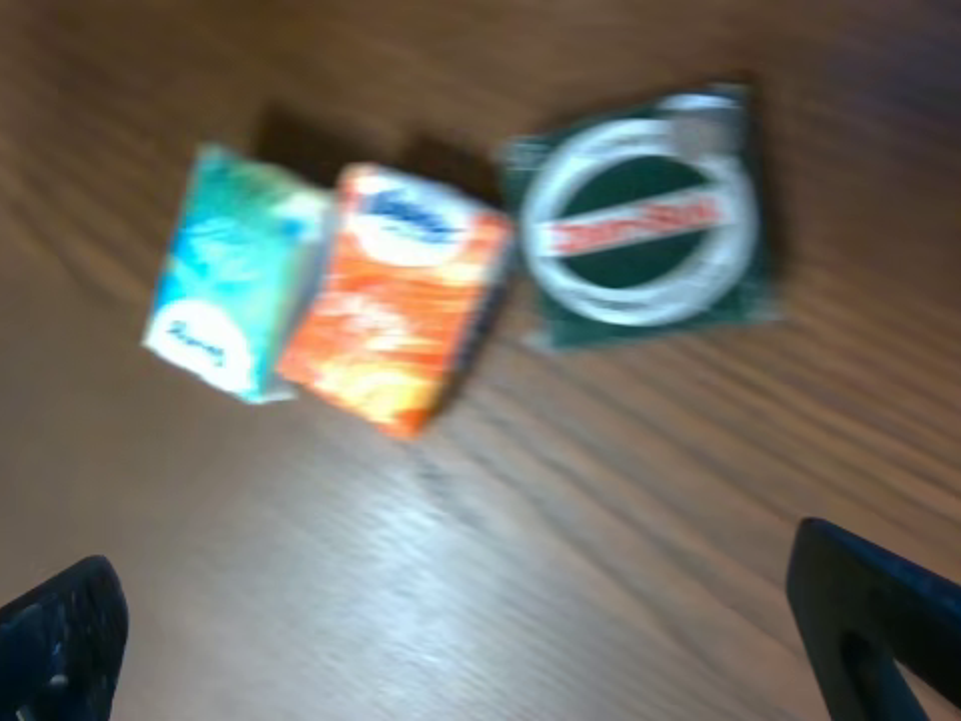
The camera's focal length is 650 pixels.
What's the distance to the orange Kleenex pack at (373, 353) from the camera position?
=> 19.3 cm
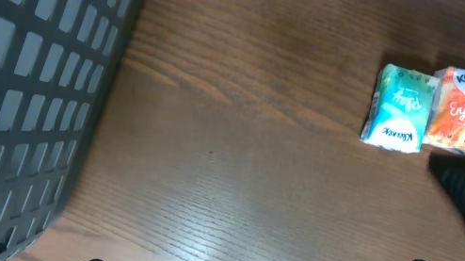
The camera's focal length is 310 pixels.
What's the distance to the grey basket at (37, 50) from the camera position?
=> 18.2 cm
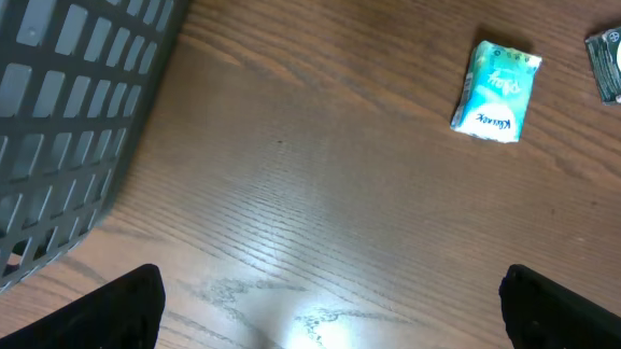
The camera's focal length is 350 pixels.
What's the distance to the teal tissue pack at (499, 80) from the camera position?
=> 28.2 cm
